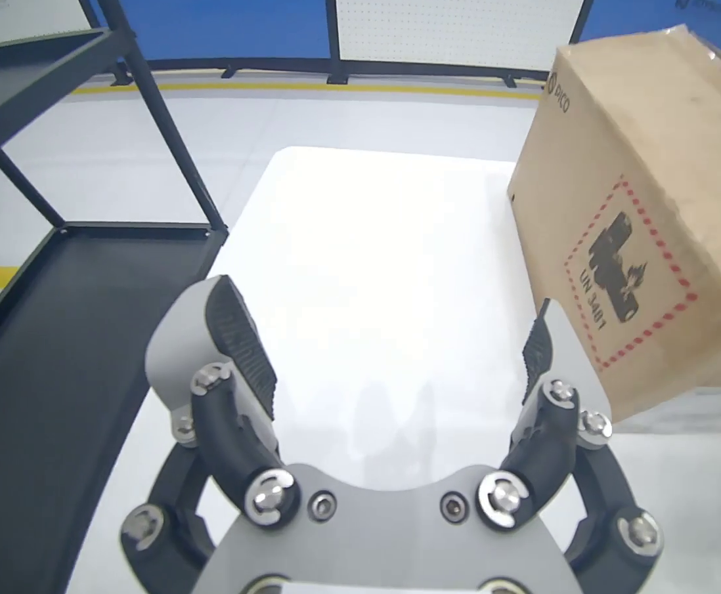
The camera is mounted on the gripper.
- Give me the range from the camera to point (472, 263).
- Seen from the camera, point (472, 263) lies at a depth of 32.7 cm.
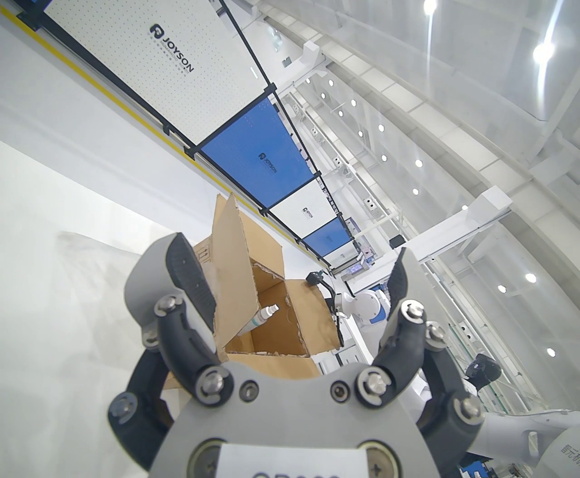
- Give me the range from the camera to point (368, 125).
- Seen from the camera, point (368, 125) lies at a depth of 673.3 cm.
